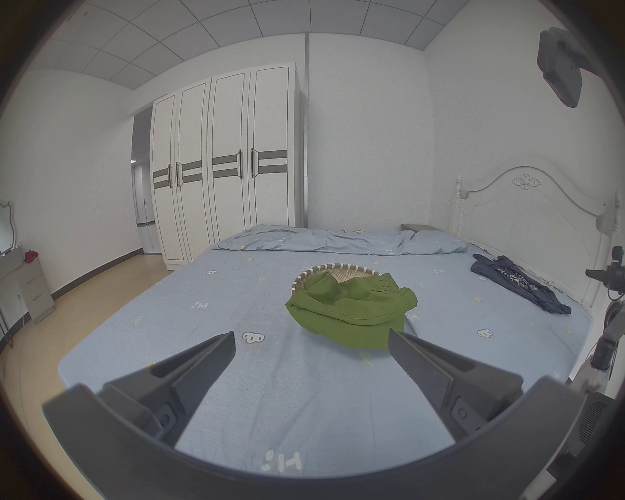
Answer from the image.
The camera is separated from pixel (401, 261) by 78.6 centimeters.
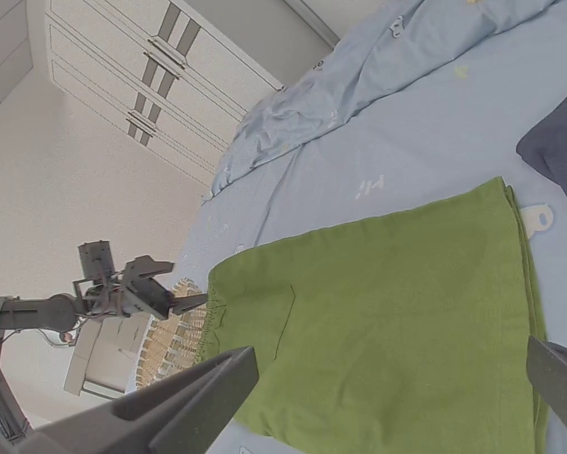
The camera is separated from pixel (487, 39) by 32.2 centimeters.
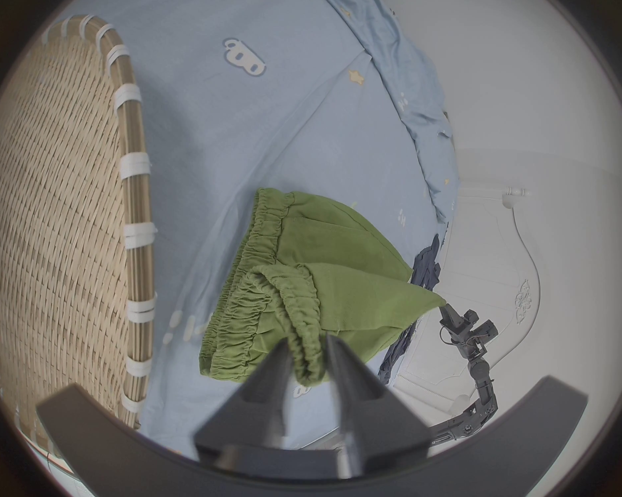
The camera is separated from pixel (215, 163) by 11.7 centimeters.
